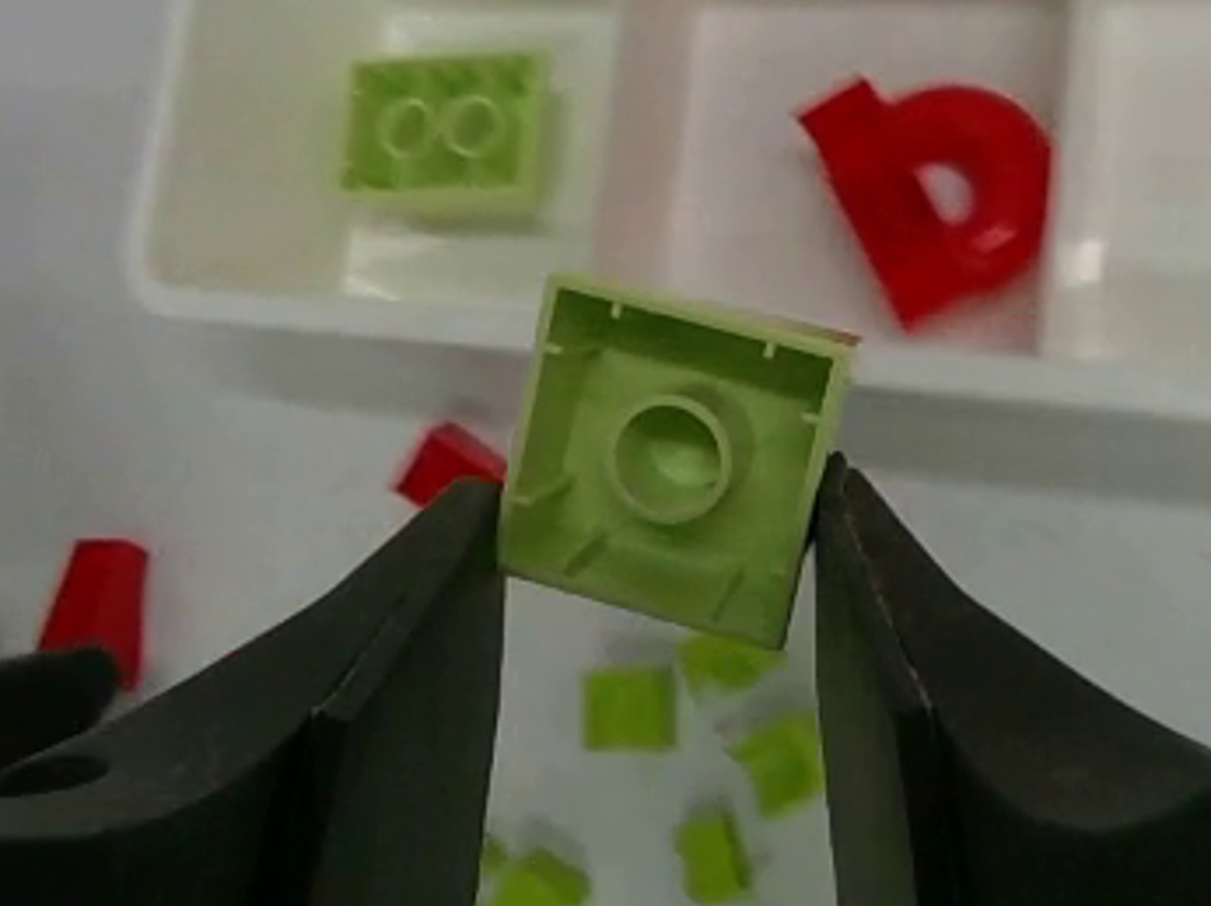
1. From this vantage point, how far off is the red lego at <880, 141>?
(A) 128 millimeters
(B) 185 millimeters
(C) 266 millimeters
C
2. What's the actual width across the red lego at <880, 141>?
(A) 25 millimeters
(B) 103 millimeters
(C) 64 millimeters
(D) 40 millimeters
D
